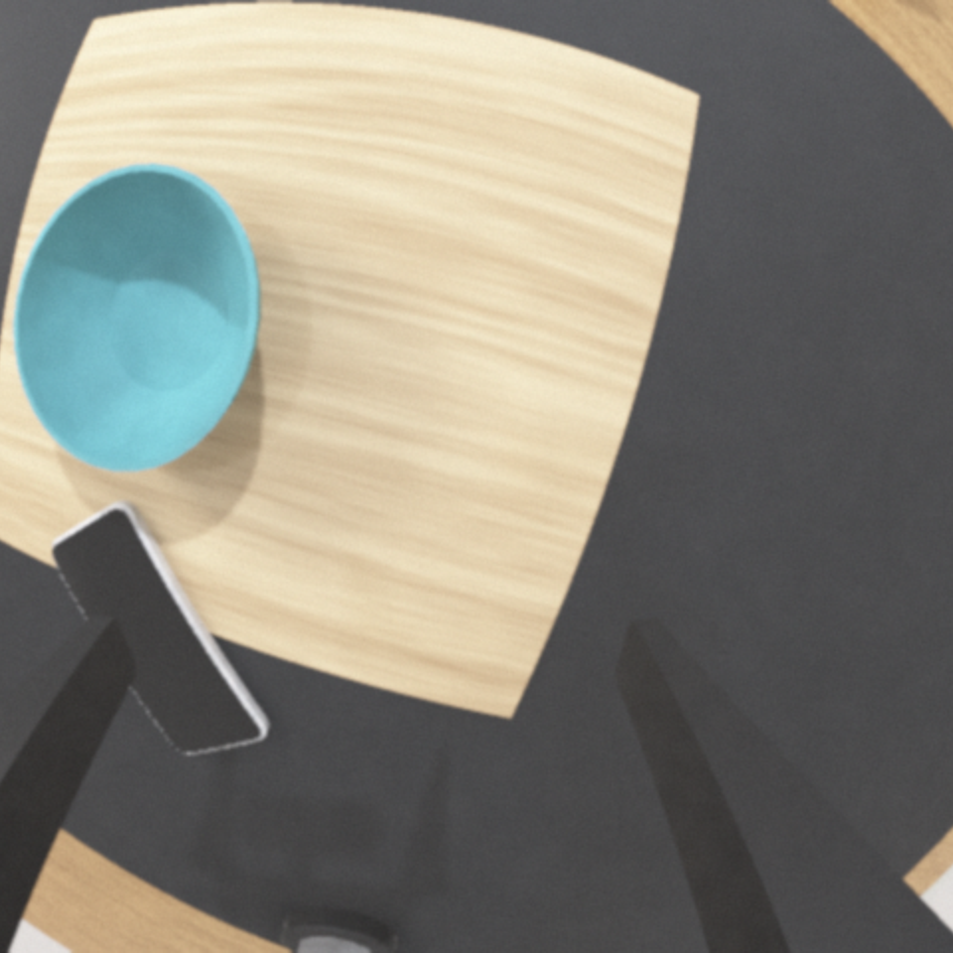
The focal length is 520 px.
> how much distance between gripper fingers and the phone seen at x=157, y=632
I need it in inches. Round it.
7 in
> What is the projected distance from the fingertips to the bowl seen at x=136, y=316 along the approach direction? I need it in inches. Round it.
5 in
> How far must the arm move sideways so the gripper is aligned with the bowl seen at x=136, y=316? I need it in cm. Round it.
11 cm left
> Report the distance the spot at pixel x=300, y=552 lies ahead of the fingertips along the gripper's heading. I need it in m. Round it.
0.12 m
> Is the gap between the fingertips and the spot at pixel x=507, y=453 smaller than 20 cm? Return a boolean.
true
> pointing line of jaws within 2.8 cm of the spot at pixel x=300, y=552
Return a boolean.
false
